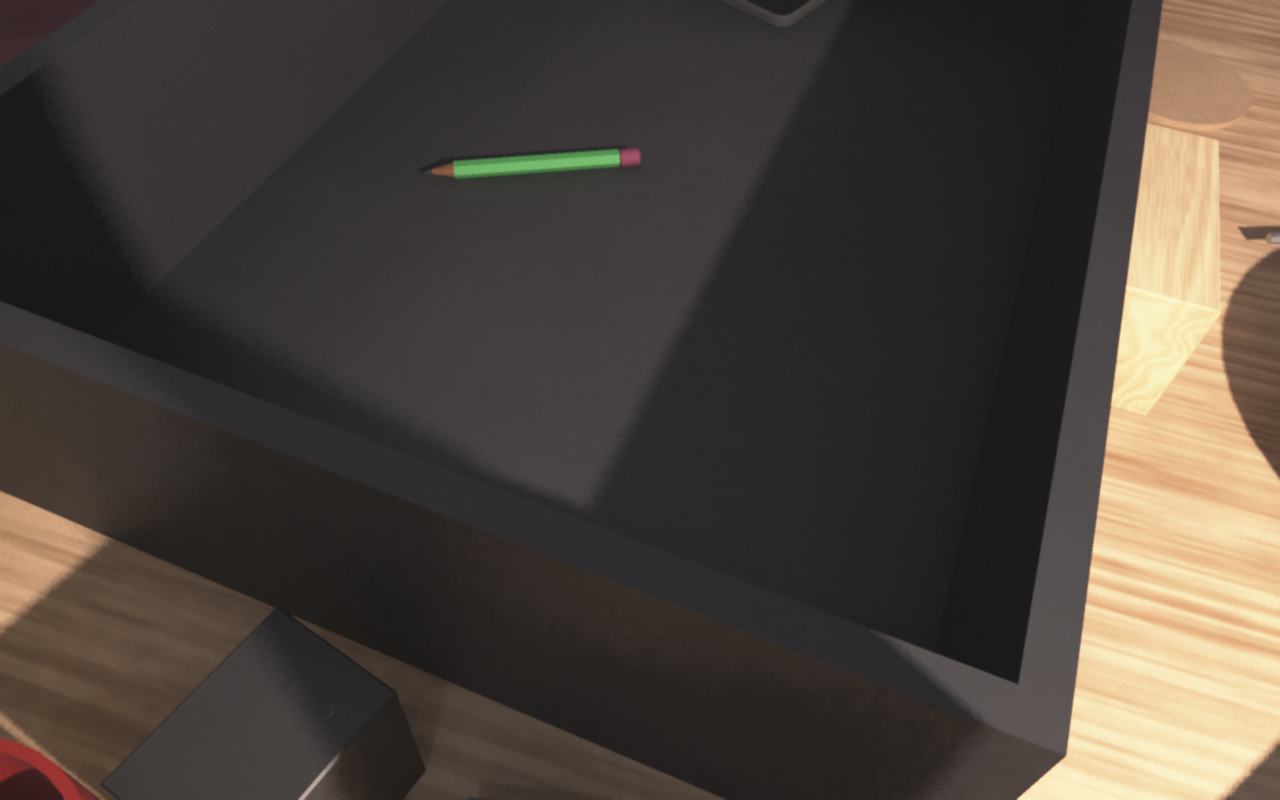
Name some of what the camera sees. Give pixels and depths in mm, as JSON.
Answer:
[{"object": "coaster", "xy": [1196, 90], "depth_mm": 596}]

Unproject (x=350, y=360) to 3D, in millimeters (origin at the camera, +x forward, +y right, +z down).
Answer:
(435, -128, -17)

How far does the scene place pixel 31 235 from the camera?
384 mm

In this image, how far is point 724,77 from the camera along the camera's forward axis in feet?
1.914

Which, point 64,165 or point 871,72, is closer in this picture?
point 64,165

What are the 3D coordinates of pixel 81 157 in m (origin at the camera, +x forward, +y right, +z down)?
(0.394, -0.224, -0.097)

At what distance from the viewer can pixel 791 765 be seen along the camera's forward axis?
285 mm

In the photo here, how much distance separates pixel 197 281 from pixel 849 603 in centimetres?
32.8

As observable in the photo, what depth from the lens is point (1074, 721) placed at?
1.148 ft

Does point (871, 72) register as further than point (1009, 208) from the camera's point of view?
Yes

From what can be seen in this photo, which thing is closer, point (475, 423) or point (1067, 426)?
point (1067, 426)

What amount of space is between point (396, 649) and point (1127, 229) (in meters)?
0.290

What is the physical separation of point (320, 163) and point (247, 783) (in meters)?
0.350

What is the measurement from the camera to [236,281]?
462 mm

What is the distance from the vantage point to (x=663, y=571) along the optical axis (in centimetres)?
24.5

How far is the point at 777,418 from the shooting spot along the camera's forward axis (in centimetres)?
42.5

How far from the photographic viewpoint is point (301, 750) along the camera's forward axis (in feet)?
0.865

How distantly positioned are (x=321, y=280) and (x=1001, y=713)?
358mm
